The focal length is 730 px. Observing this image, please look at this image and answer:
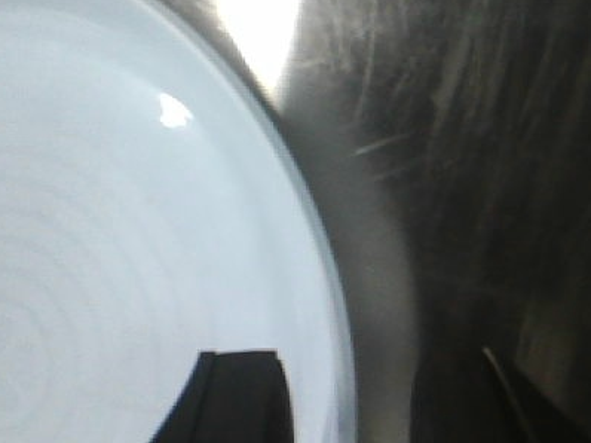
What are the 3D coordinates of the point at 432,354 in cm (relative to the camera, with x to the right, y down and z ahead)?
(2.9, 2.8, 15.5)

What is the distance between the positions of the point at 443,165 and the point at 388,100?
0.061 ft

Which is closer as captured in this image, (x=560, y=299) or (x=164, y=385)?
(x=560, y=299)

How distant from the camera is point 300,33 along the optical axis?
0.164 m

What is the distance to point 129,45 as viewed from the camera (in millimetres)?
179

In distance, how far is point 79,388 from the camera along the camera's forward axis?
187mm

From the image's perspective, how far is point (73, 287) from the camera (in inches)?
7.41

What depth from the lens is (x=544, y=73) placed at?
144mm

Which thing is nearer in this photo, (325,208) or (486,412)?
(486,412)

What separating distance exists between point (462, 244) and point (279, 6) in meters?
0.067

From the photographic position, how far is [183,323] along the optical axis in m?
0.176

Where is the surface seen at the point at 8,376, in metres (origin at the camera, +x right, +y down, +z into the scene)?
(-0.073, 0.039, 0.195)

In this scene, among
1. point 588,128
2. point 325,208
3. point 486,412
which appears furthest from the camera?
point 325,208

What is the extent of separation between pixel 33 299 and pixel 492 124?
122 millimetres

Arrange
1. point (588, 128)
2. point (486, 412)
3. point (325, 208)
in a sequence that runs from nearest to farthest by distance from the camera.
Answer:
point (486, 412)
point (588, 128)
point (325, 208)

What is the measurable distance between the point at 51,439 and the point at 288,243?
82 mm

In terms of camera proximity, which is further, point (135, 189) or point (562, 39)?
point (135, 189)

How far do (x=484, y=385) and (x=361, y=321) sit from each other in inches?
2.60

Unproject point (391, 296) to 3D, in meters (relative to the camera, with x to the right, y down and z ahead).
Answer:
(0.021, 0.016, 0.159)

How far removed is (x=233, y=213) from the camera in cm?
16.8

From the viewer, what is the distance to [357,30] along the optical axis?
0.159m

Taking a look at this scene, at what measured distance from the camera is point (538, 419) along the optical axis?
8.8 cm

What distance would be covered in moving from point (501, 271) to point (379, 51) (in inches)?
2.10
